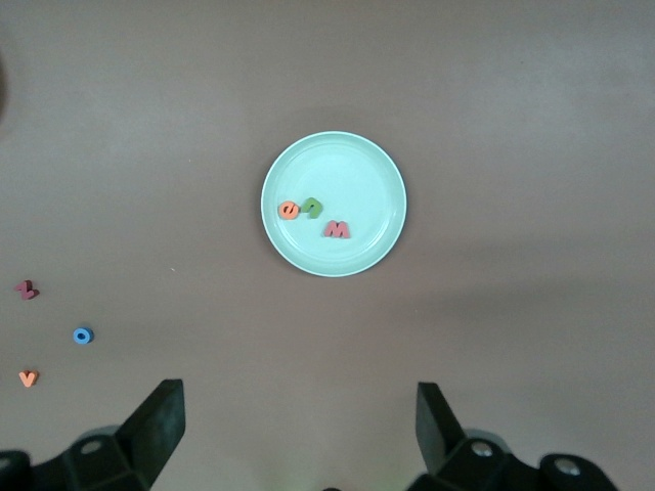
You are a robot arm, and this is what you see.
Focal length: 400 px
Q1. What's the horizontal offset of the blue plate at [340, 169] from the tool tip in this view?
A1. 2.9 cm right.

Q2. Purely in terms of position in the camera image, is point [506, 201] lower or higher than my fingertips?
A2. Higher.

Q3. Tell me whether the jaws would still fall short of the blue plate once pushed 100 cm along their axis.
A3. No.

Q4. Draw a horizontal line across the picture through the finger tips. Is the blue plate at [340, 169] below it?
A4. No.

